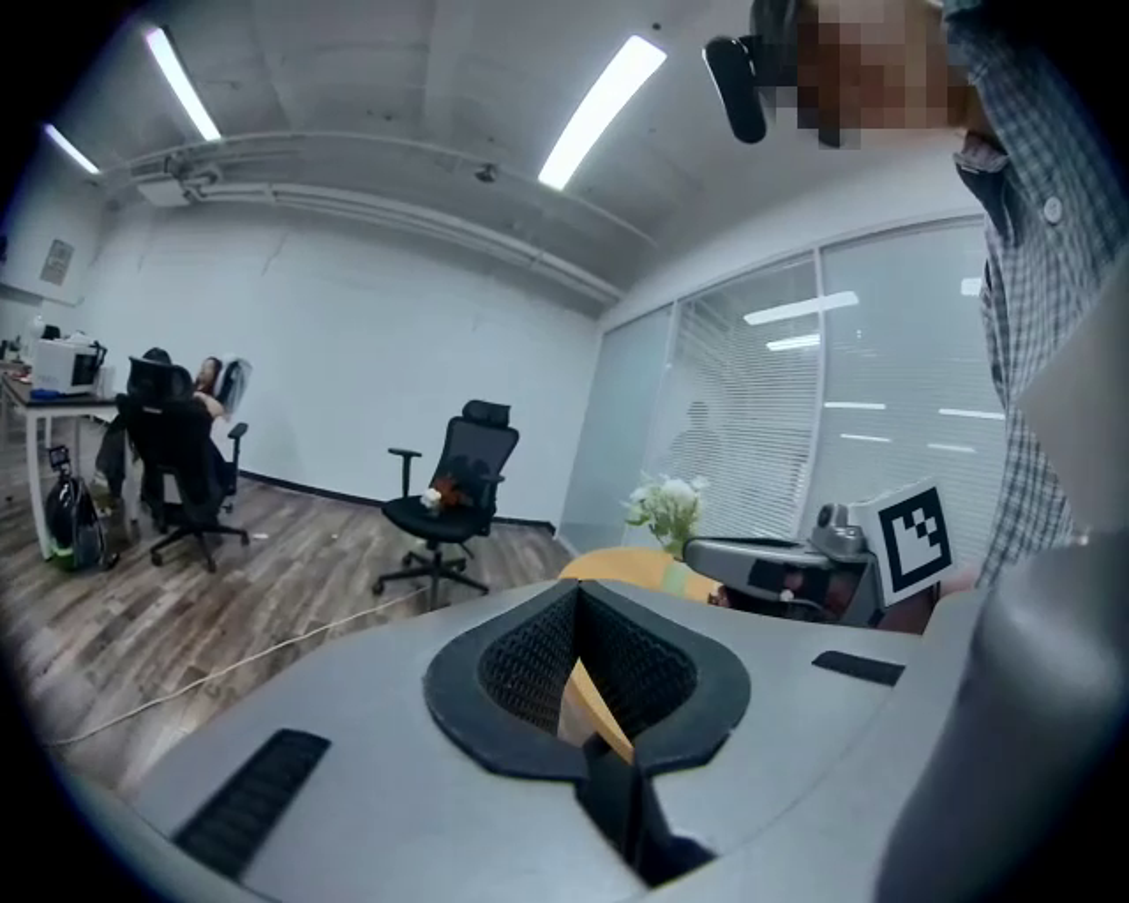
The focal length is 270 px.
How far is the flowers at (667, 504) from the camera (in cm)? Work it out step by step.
Real size ≈ 16.0 cm
Edges: (637, 486), (697, 523)
Apparent size = √((697 - 637)² + (523 - 486)²) = 70 px
Depth = focal length × real size / apparent size = 270 × 16.0 / 70 = 61.7 cm
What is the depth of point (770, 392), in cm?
115.3
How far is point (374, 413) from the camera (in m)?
2.17
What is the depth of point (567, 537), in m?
2.66
